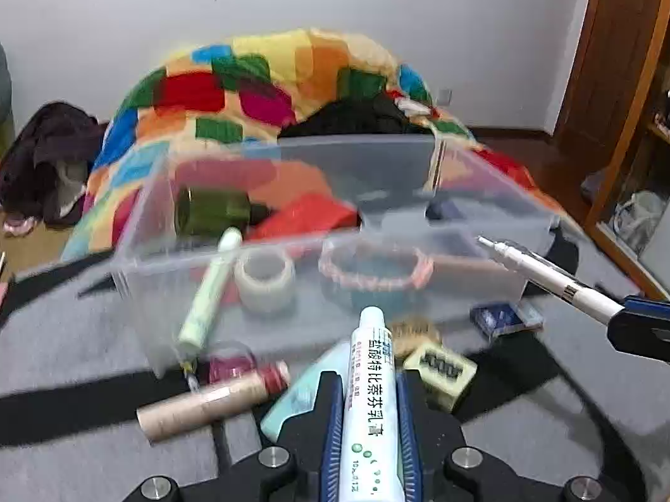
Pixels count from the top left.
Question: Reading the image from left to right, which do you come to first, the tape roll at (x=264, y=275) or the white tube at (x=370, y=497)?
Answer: The tape roll.

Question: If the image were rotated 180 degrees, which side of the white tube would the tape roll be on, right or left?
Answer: Right.

